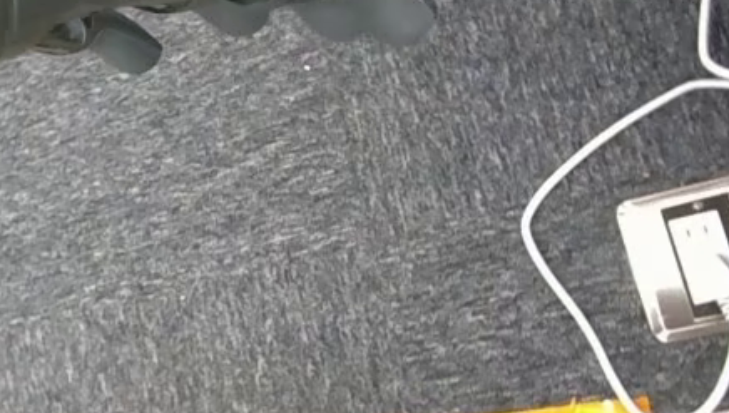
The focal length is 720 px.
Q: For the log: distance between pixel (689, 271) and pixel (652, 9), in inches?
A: The distance is about 8.5 inches.
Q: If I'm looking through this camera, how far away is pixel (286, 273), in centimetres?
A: Depth: 66.0 centimetres.
